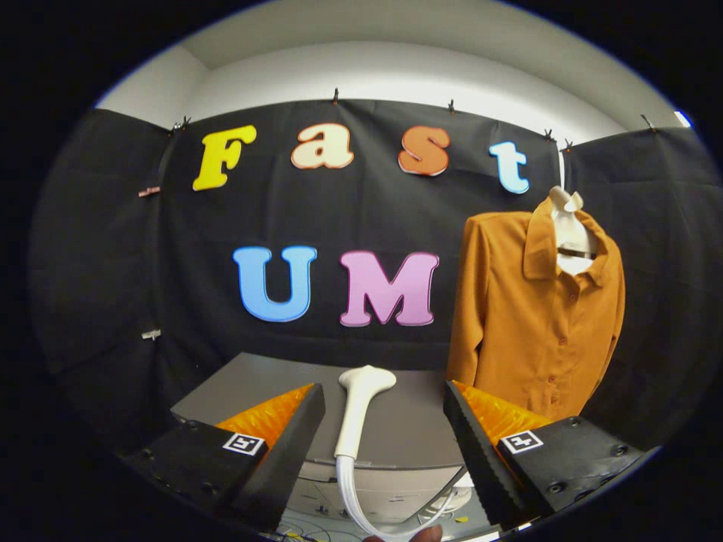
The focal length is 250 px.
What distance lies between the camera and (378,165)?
85.5 cm

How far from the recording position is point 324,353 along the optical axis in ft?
2.99

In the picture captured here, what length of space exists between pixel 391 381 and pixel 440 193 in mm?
777

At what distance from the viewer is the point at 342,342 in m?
0.91

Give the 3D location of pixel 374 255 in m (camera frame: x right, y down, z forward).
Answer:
(0.047, -0.064, 0.891)

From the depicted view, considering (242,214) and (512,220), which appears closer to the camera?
(512,220)

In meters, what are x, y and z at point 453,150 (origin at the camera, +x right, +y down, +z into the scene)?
(0.365, -0.583, 0.858)

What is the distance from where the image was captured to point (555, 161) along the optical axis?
88.6 centimetres

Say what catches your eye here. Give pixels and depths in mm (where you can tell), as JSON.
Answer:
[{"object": "grey worktop", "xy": [260, 384], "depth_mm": 463}, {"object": "white hanger", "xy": [571, 233]}, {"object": "ribbed white hose", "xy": [350, 497]}, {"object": "rust-orange button-up shirt", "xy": [539, 323], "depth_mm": 346}]

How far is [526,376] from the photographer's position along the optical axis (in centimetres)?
34.9

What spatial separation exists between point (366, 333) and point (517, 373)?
626 millimetres

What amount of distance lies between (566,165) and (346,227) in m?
1.26

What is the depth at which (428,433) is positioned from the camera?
0.32 metres

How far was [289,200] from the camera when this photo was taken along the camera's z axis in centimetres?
84.6

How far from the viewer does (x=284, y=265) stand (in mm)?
872

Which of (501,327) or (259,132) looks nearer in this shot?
(501,327)

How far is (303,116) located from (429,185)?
62.0cm

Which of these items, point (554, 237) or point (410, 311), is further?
point (410, 311)
